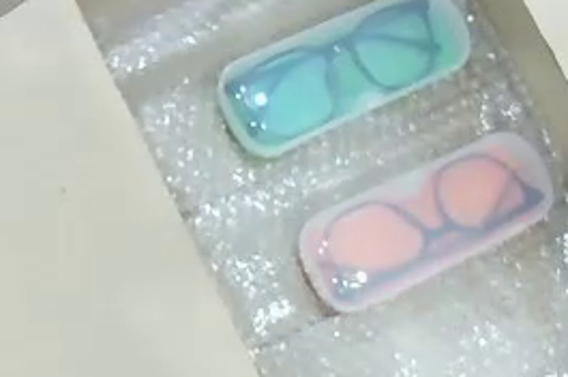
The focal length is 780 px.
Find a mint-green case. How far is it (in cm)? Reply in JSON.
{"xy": [350, 69], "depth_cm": 45.7}
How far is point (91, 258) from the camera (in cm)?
36.6
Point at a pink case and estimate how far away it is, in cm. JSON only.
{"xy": [427, 219], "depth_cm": 47.0}
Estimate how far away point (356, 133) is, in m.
0.479
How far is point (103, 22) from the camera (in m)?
0.471
